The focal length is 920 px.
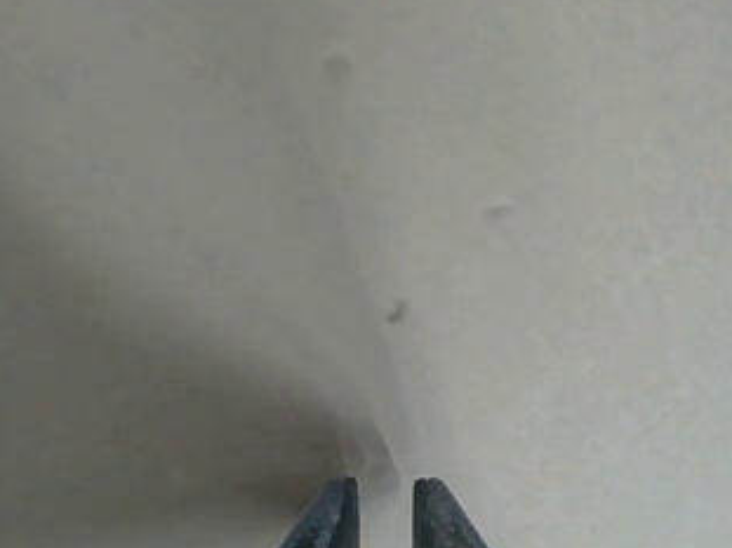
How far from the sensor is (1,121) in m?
0.112

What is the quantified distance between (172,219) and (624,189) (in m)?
0.079

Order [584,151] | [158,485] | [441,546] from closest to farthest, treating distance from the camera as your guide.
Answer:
1. [441,546]
2. [158,485]
3. [584,151]

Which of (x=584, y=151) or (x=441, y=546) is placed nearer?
(x=441, y=546)

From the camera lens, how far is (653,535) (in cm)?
18.7

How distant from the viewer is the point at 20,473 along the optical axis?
0.403 ft

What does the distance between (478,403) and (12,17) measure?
9.2 centimetres

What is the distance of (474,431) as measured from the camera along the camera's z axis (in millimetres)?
158

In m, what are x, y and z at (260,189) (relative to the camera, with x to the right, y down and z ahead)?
(-0.015, -0.011, 0.129)

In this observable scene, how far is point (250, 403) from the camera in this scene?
136 millimetres

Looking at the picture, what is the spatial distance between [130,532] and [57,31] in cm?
6.9

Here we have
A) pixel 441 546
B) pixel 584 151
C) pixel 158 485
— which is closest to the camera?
pixel 441 546

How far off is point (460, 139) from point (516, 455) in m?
0.059

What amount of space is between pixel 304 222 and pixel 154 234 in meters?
0.022

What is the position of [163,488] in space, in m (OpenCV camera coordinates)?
(-0.030, 0.031, 0.133)

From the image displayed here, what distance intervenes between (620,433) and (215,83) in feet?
0.336

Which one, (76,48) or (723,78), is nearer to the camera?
(76,48)

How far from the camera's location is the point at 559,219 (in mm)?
155

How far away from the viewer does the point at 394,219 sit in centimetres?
14.0

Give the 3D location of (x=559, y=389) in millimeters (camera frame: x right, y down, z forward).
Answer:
(35, 21, 165)

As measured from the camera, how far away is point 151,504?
0.133 meters

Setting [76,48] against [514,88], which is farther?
[514,88]

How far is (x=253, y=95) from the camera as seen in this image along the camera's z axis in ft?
0.413
